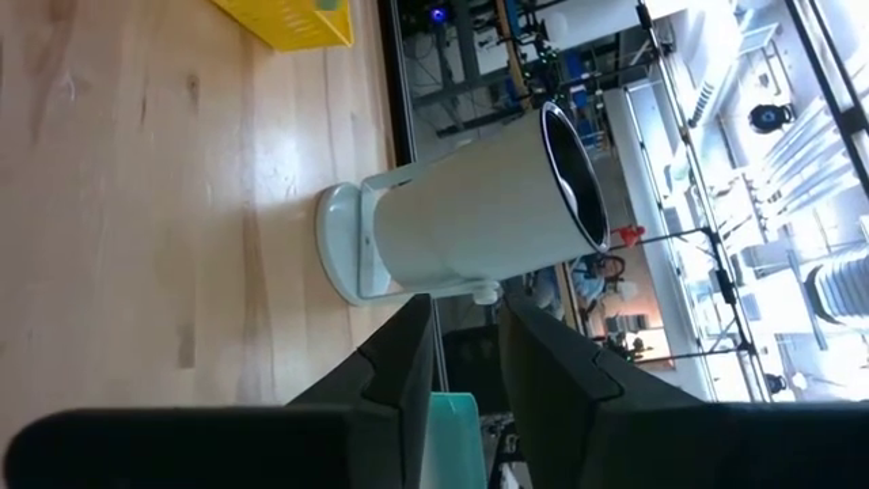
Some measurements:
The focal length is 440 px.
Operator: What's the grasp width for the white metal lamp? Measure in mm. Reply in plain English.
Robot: My estimate is 108 millimetres.
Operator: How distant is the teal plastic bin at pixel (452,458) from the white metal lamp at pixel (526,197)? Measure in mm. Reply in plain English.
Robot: ~236 millimetres
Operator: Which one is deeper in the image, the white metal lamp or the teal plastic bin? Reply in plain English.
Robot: The teal plastic bin is more distant.
